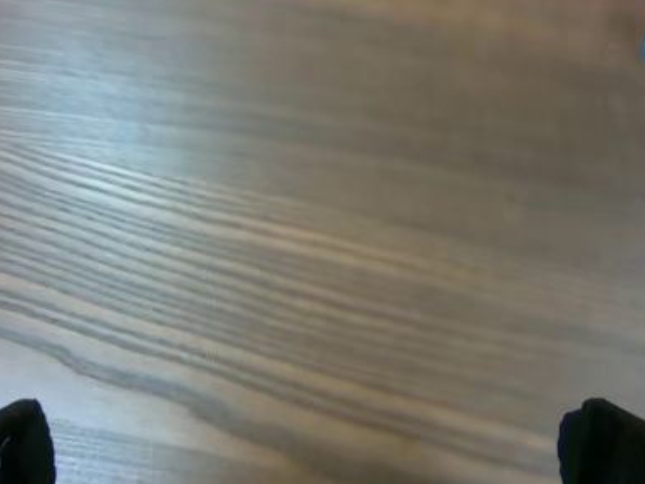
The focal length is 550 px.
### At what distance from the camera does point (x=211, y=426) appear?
around 31.0 centimeters

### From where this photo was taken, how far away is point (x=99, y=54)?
around 32.0 centimeters

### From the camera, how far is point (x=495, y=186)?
around 31.7 centimeters

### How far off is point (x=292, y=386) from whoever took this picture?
around 31.1 centimeters

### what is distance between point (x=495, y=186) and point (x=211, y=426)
around 21.4 centimeters

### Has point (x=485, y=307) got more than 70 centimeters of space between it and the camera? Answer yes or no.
no

